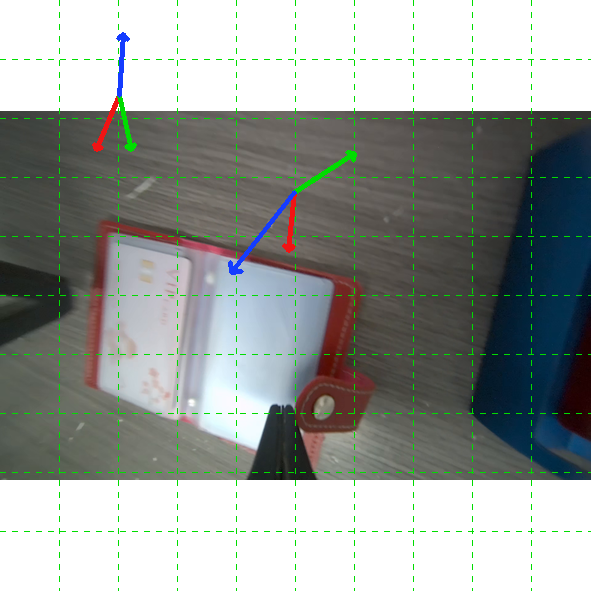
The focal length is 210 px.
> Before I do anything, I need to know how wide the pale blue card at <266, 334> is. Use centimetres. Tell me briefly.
Around 6.0 centimeters, I'd say.
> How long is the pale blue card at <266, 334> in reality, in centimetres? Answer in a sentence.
My estimate is 9.2 centimeters.
